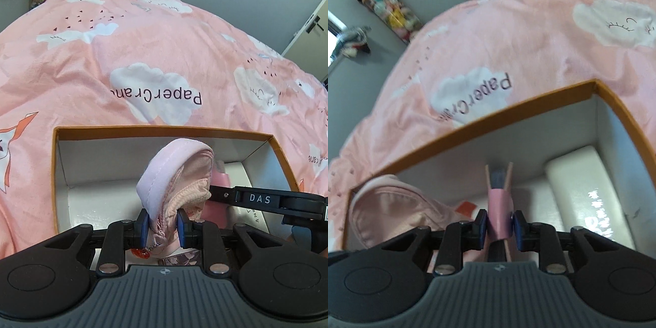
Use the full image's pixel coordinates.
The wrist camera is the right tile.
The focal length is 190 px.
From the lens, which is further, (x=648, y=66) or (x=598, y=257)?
(x=648, y=66)

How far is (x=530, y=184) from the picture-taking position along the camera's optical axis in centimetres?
22.1

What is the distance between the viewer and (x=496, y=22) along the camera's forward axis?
258 millimetres

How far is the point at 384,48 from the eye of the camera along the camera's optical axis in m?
1.31

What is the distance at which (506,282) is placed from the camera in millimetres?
48

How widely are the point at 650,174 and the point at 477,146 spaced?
0.13 metres

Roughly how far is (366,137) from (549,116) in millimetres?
524

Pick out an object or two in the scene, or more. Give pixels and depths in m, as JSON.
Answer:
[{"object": "glossy white packet", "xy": [588, 192], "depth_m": 0.159}]

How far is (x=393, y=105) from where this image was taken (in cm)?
39.1

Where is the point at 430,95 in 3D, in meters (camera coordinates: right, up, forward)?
(-0.115, 0.129, 0.326)

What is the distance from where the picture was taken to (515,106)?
0.13 metres

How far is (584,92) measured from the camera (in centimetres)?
12.2

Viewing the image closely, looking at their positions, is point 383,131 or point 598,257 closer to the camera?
point 598,257

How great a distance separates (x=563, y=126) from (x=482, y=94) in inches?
6.04

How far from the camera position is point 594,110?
136 mm

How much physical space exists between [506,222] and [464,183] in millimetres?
100

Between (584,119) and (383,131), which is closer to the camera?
(584,119)

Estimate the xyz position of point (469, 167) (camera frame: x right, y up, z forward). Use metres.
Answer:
(-0.022, -0.004, 0.188)
